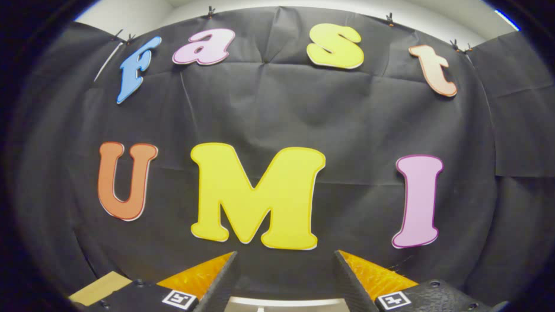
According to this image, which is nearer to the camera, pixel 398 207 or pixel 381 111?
pixel 398 207

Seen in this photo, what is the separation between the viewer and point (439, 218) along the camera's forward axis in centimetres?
37.8

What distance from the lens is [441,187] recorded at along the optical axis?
0.39m

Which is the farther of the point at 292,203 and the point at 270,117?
the point at 270,117

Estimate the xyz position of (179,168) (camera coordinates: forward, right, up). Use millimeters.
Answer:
(484, -276, -36)

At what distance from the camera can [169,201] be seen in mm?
467

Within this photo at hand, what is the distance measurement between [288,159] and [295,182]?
0.07 m

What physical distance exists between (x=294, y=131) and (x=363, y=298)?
1.455 feet

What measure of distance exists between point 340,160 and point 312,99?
7.90 inches

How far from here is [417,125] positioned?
441 millimetres

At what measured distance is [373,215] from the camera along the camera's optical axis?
1.376 feet

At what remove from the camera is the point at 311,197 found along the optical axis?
0.45 meters

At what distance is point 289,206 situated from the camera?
0.45 metres

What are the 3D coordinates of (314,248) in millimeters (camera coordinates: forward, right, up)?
(427, 93, -267)

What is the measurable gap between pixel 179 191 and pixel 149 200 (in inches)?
4.76

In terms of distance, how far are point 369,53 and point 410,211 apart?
22.83 inches

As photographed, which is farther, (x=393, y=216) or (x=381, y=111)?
(x=381, y=111)

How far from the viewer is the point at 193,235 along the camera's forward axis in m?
0.45

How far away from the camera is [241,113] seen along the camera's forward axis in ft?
1.62

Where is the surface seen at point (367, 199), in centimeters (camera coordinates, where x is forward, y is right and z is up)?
(43.2, 23.0, -12.2)

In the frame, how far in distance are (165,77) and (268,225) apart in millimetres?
653
